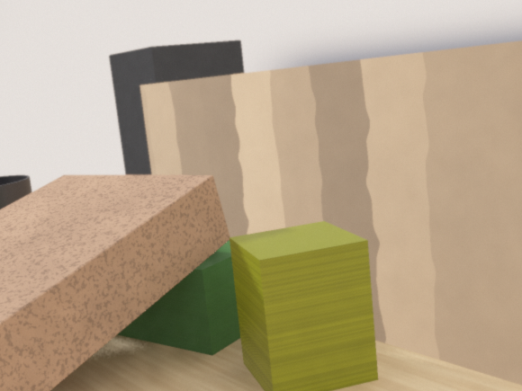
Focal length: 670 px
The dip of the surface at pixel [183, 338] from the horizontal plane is 90 deg.
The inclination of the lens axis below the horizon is 10 deg.
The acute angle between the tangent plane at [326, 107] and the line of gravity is 0 deg.
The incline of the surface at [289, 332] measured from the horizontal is 90 deg.
